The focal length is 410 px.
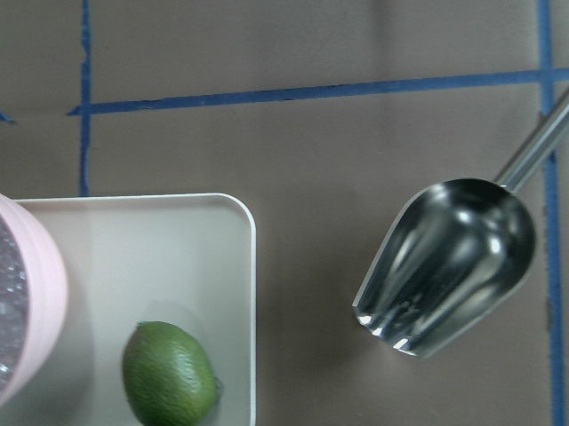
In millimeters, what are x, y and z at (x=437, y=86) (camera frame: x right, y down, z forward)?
(128, -104, 342)

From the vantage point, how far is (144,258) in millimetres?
368

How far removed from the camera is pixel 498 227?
301 mm

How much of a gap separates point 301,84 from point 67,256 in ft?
0.868

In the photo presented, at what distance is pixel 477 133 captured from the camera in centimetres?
33.6

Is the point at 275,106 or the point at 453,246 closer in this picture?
the point at 453,246

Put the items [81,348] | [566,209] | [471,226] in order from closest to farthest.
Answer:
1. [471,226]
2. [566,209]
3. [81,348]

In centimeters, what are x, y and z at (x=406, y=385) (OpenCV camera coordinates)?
(10.1, 14.4, 33.9)

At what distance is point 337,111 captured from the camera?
1.161ft

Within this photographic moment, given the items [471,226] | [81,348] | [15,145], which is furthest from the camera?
[15,145]

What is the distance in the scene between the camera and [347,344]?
346mm

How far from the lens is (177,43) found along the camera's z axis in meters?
0.378

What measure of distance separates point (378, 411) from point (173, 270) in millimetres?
211

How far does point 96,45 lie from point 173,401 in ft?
1.071

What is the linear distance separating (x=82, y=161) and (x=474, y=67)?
1.177 ft

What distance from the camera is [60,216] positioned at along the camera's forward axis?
0.381 meters

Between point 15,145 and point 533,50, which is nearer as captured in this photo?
point 533,50

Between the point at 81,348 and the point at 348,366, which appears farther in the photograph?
the point at 81,348

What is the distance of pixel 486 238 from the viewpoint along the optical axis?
303 millimetres

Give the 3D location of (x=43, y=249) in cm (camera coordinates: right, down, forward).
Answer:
(-19.2, 3.0, 32.5)

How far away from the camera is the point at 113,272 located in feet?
1.220

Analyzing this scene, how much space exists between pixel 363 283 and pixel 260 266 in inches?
3.50

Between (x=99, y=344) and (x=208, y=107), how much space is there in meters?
0.237
